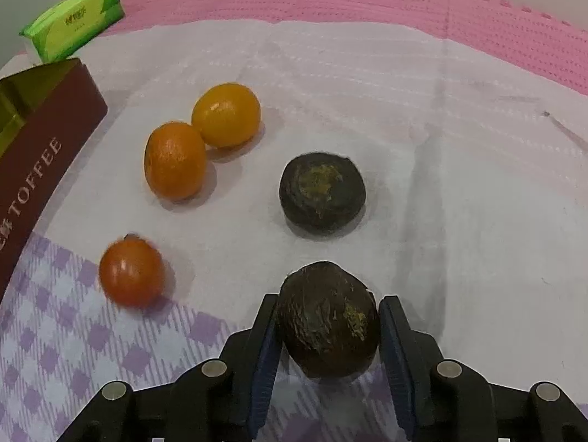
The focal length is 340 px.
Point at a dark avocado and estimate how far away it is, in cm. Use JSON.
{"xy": [328, 328], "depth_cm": 9.8}
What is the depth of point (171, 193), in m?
0.148
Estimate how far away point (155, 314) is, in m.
0.130
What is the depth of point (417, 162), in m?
0.167
